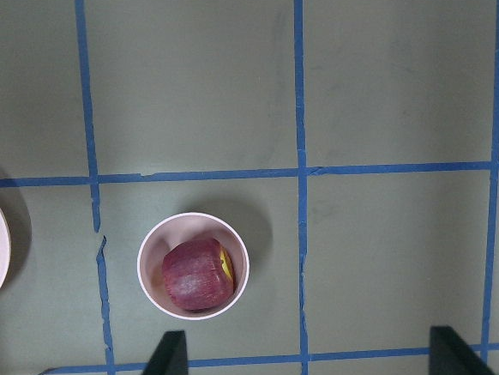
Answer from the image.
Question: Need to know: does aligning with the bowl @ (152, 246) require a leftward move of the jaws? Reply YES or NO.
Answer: YES

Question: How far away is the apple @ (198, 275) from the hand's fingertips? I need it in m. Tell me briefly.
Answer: roughly 0.278 m

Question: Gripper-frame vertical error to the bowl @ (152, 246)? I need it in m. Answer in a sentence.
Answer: For the arm to point straight at the bowl @ (152, 246), its up/down shift in the tool frame is 0.028 m down.

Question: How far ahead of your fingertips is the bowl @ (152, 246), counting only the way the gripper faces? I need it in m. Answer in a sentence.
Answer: That'd be 0.272 m.

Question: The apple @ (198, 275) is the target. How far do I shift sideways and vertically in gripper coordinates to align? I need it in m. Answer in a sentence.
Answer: It's 0.096 m to the left and 0.054 m down.

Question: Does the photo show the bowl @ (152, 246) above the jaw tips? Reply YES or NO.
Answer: YES.

